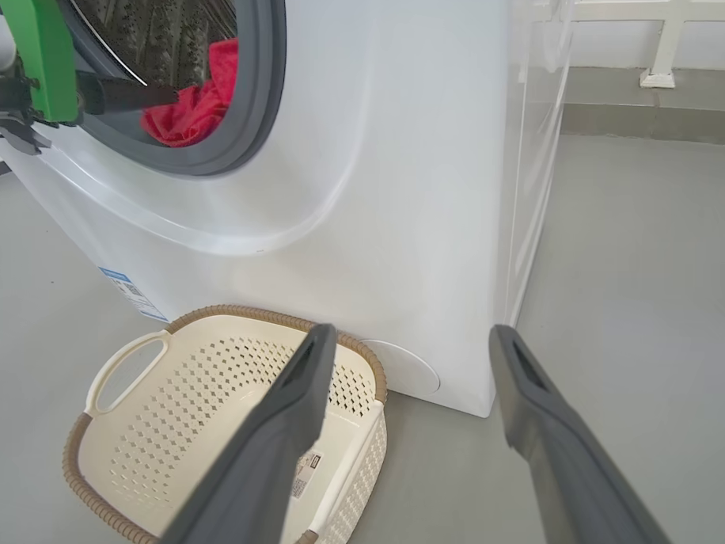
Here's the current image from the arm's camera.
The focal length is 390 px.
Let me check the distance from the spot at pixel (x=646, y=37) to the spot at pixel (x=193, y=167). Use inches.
The distance of the spot at pixel (x=646, y=37) from the spot at pixel (x=193, y=167) is about 37 inches.

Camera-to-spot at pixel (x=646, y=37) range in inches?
The spot at pixel (x=646, y=37) lies at roughly 29 inches from the camera.

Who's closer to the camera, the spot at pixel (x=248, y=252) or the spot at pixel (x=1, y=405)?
Checking the spot at pixel (x=248, y=252) against the spot at pixel (x=1, y=405), the one with less depth is the spot at pixel (x=248, y=252).

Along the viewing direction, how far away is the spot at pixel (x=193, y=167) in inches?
The spot at pixel (x=193, y=167) lies at roughly 14 inches from the camera.

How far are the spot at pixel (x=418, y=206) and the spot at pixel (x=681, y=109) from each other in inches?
A string stretched from the spot at pixel (x=418, y=206) to the spot at pixel (x=681, y=109) would measure 30 inches.

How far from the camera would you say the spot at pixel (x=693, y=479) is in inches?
The camera depth at the spot at pixel (x=693, y=479) is 13 inches.

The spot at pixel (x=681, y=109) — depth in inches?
The camera is separated from the spot at pixel (x=681, y=109) by 26 inches.

